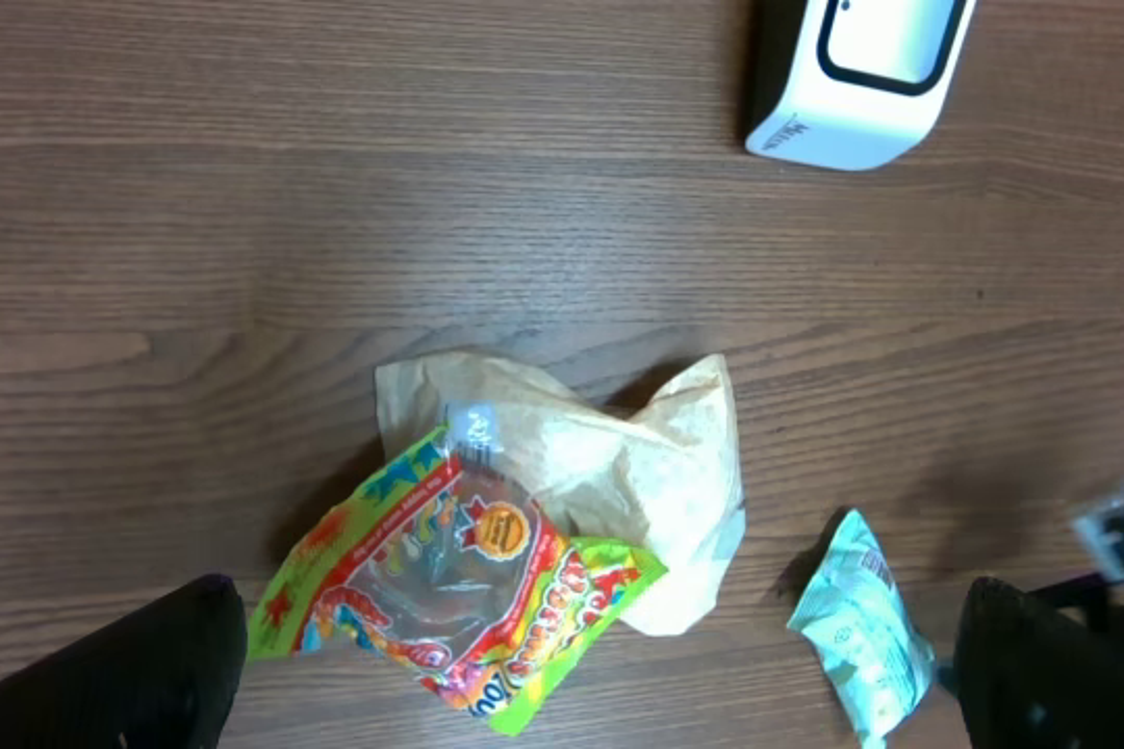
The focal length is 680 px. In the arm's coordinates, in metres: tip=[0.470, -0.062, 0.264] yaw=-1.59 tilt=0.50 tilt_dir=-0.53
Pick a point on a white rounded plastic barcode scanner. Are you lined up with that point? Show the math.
White rounded plastic barcode scanner: pixel (858, 55)
Going straight down, the gripper lands at: (461, 435)
Error right in the picture ≈ 0.186 m
Error up in the picture ≈ 0.187 m
Picture right, in the arm's axes = (cos(yaw), sin(yaw)) = (cos(-1.59), sin(-1.59)) = (-0.019, -1.000)
Picture up, in the arm's axes = (-sin(yaw), cos(yaw)) = (1.000, -0.019)
Move = error right × picture right + error up × picture up = 0.186 × (-0.019, -1.000) + 0.187 × (1.000, -0.019) = (0.183, -0.190) m
Goal = tip + move = (0.470, -0.062) + (0.183, -0.190) = (0.653, -0.252) m
Distance to move = √(0.183² + (-0.190)²) = 0.264 m
Lined up (within 0.02 m)? 0.264 ≥ 0.02, so no
